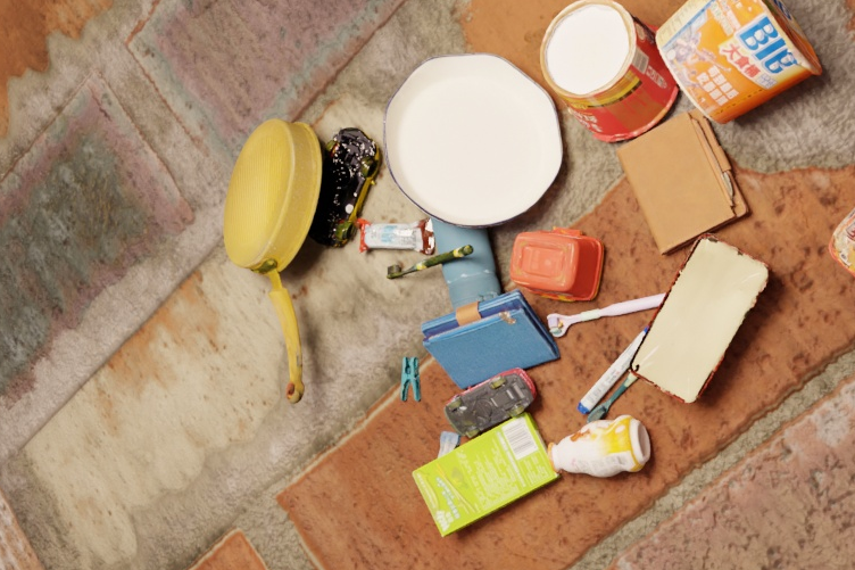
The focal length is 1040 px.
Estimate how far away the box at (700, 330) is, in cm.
109.0
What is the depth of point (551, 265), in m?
1.130
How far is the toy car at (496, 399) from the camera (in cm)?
121.5
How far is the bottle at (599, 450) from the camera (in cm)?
115.3
